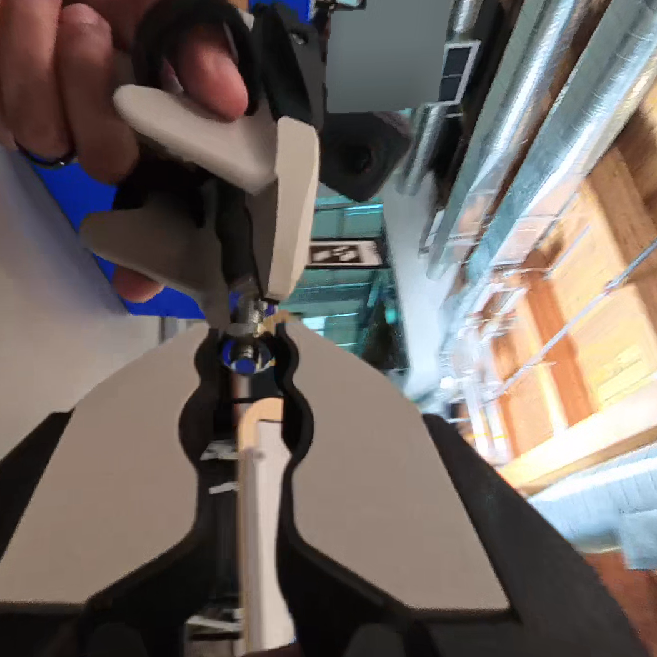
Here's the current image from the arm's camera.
### which is deeper the spot at <255, 364> or the spot at <237, 85>
spot at <237, 85>

### What's nearer the camera in this picture, the spot at <177, 516> or the nut @ <244, 358>?
spot at <177, 516>

### How do the spot at <645, 169> and the spot at <205, 88> compare, which is closer to the camera?
spot at <205, 88>

### Compared with the spot at <254, 280>, is the spot at <175, 260> closer to the camera? Yes or no?
No.

